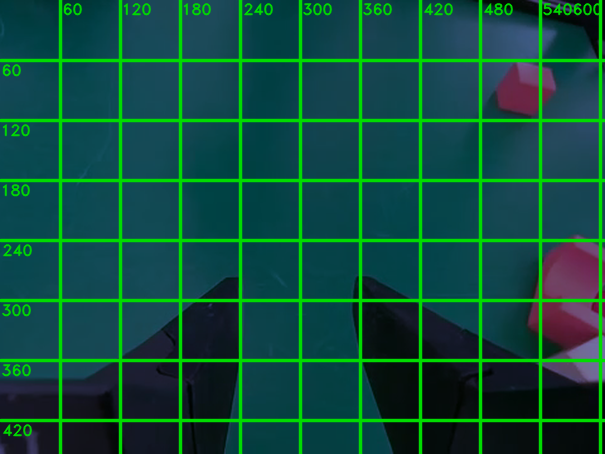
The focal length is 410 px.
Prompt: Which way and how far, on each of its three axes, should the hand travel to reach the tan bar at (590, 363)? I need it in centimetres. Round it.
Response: right 16 centimetres, down 8 centimetres and forward 8 centimetres

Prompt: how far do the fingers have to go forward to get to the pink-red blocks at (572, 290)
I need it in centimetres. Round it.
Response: 12 centimetres

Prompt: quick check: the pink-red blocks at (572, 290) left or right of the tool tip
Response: right

